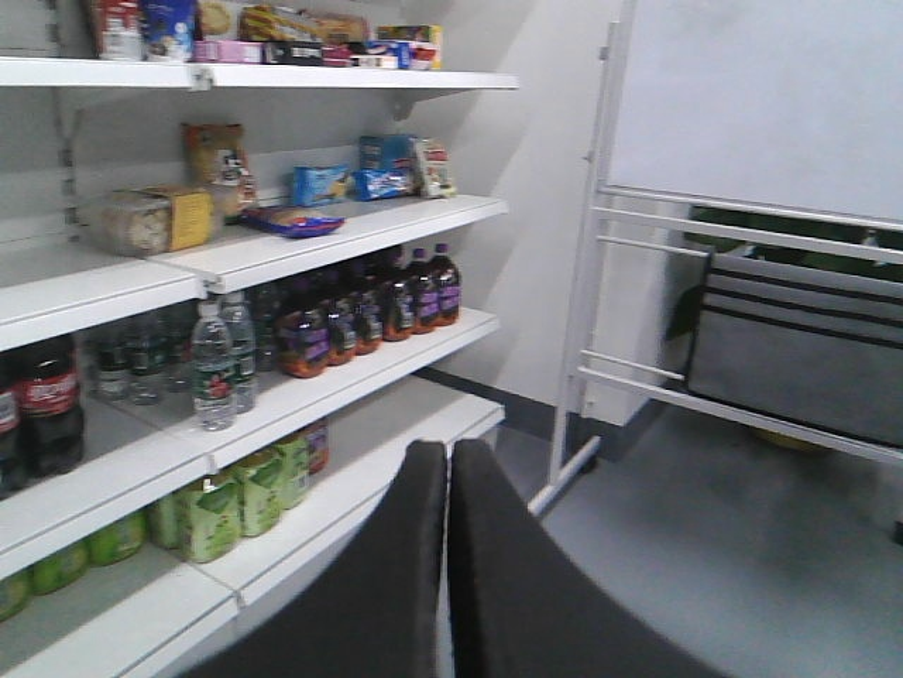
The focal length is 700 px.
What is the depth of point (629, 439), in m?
2.080
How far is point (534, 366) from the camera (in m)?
2.090
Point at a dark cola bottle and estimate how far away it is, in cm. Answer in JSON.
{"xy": [51, 427], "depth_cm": 102.6}
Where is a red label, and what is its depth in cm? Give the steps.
Pixel: (43, 396)
Edge pixels: (46, 379), (53, 413)
Apparent size = sqrt((53 - 46)^2 + (413 - 379)^2) = 35 px
Real size: about 5.2 cm
Depth = focal length * real size / apparent size = 700 * 5.2 / 35 = 104.0 cm
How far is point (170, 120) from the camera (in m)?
1.325
